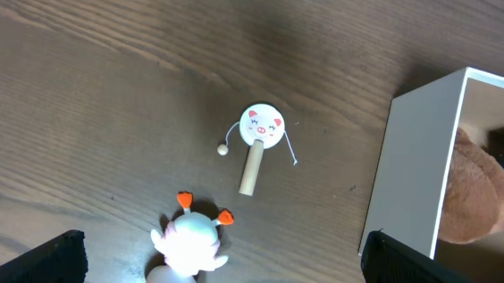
Measuring the gap starting at the gripper and ending at the brown plush, which direction would the ruler point, from the camera's view, right or left? Answer: right
To get farther from the brown plush, which way should the gripper slide sideways in the camera's view, right or left? Answer: left
